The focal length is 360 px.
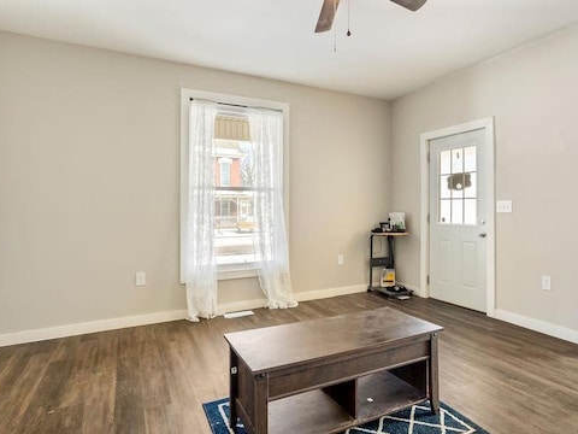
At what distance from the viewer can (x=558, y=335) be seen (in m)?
3.07

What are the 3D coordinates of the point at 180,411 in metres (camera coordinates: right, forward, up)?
(-0.62, 2.17, -1.13)

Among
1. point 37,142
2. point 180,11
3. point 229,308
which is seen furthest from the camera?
point 229,308

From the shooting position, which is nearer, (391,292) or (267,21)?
(267,21)

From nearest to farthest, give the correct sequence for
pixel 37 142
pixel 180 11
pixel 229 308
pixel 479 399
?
pixel 479 399
pixel 180 11
pixel 37 142
pixel 229 308

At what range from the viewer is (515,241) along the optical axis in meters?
3.46

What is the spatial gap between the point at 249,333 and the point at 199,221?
2.17 m

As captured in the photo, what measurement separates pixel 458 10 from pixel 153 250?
3.54m

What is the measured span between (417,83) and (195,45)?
265 centimetres

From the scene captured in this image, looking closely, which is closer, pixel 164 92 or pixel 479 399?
pixel 479 399

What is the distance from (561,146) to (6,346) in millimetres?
5138

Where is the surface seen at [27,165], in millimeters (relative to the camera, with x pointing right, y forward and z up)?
(-2321, 3461, 456)

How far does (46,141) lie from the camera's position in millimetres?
3515

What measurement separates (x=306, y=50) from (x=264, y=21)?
63 centimetres

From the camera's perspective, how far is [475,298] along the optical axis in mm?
3945

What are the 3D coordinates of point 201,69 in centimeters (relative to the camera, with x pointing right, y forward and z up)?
(-94, 408, 161)

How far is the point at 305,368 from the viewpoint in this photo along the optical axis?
167 centimetres

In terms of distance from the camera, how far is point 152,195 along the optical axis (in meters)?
3.89

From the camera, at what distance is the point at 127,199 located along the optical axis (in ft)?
12.4

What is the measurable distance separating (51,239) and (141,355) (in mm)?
1426

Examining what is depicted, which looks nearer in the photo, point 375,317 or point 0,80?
point 375,317

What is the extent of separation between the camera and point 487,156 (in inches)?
147

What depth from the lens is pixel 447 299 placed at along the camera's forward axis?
171 inches
